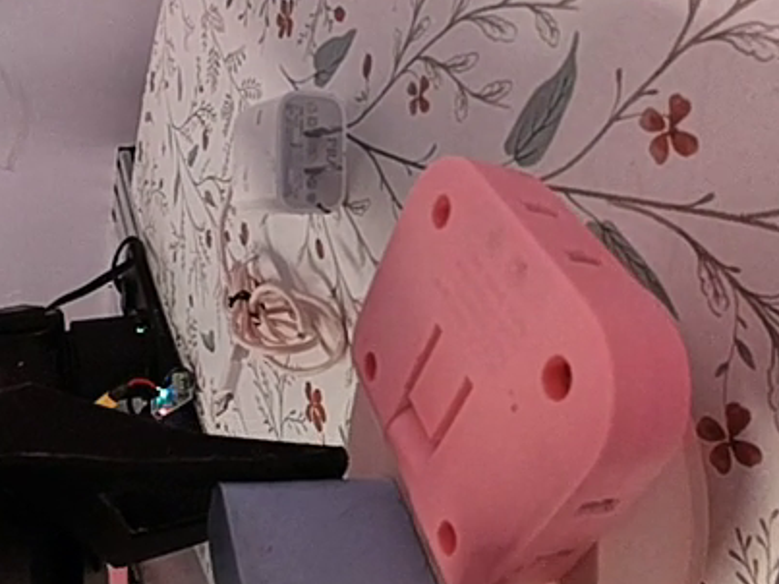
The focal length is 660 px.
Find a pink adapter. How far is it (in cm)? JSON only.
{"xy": [524, 372], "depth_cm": 8.9}
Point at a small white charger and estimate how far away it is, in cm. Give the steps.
Location: (287, 146)
Opposite edges: (288, 93), (288, 211)
Apparent span = 211 − 93 = 118 px
Real span ≈ 3.9 cm
Depth = focal length × real span / apparent span = 660 × 3.9 / 118 = 21.8 cm
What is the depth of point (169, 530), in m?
0.153
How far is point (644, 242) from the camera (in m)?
0.132
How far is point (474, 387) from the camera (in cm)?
9.8
